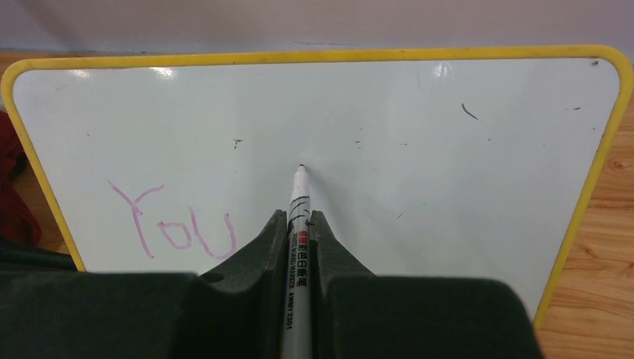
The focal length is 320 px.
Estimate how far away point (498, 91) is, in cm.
17.5
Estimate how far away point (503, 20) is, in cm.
43.2
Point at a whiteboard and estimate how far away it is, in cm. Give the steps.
Position in the image: (445, 146)
Opposite edges: (52, 192), (582, 186)
Size in pixels = sqrt((582 - 52)^2 + (192 - 186)^2) = 530 px
Physical size: about 34.0 cm
Distance = focal length * physical size / size in pixels = 320 * 34.0 / 530 = 20.5 cm
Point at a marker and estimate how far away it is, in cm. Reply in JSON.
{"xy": [296, 321], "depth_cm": 8.4}
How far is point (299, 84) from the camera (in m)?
0.179
